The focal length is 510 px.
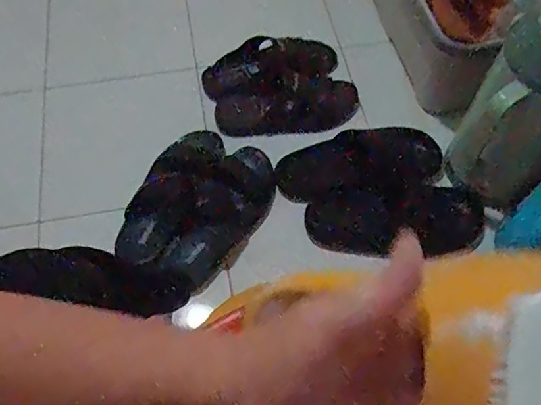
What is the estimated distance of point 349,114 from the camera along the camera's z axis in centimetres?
100.1

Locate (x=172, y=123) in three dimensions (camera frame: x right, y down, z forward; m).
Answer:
(-0.211, -0.169, 1.089)

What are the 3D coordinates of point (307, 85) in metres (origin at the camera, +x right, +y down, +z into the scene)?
(0.072, -0.229, 0.997)

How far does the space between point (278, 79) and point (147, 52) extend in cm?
25.8

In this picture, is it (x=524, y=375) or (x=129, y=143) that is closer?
(x=524, y=375)

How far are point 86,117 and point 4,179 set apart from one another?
0.18 meters

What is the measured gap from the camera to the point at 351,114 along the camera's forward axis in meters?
1.00

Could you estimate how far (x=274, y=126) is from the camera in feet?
3.22

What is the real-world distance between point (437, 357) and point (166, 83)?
0.90m

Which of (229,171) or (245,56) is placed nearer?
(229,171)

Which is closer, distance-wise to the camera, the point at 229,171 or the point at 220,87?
the point at 229,171

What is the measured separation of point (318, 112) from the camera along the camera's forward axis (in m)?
0.99

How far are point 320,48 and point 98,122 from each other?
0.45m

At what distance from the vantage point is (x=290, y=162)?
902mm

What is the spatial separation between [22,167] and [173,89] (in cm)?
32.8

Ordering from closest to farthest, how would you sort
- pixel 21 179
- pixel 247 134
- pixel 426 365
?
pixel 426 365 → pixel 21 179 → pixel 247 134

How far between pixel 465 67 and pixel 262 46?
38.8 cm

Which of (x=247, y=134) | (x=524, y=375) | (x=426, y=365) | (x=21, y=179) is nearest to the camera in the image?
(x=524, y=375)

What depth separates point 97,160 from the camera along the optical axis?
3.381ft

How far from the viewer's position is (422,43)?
0.99m

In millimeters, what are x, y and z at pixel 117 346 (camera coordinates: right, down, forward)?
(-87, 82, 288)

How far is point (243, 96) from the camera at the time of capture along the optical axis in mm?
989

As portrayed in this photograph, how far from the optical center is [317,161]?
35.58 inches
